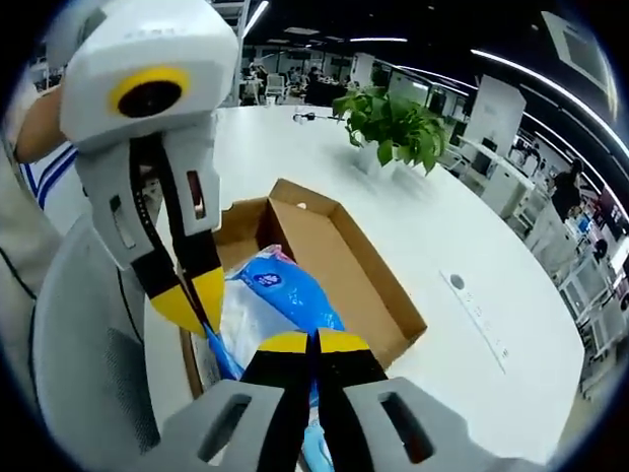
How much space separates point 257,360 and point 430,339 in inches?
13.13

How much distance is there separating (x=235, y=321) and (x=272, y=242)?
0.737ft

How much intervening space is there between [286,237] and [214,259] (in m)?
0.185

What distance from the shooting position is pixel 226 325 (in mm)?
126

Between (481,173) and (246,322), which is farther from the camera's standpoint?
(481,173)

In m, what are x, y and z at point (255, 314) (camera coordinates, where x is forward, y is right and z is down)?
(0.130, -0.039, 0.051)

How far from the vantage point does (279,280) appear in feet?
0.471

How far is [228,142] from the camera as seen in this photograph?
0.761 meters

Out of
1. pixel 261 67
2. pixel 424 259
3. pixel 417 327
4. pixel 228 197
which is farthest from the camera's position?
pixel 261 67

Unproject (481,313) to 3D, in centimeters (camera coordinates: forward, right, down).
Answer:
(33.3, 35.7, 16.6)

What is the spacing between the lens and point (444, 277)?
1.298 ft

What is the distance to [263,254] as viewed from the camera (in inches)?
6.61

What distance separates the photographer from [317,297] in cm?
13.9

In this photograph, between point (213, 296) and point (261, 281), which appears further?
point (261, 281)

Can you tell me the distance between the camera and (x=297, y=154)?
28.36 inches

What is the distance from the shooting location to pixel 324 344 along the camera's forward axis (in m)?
0.087

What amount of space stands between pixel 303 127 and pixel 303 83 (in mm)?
5359

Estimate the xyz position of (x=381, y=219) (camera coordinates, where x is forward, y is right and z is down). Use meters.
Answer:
(0.508, 0.166, -0.040)

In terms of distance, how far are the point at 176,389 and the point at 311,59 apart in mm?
7138

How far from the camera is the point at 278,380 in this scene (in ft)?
0.202

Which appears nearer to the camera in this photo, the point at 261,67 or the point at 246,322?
the point at 246,322

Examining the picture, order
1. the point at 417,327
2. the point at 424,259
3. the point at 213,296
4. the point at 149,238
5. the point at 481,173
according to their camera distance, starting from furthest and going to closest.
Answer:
the point at 481,173
the point at 424,259
the point at 417,327
the point at 213,296
the point at 149,238

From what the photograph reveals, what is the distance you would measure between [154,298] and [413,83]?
23.250 feet
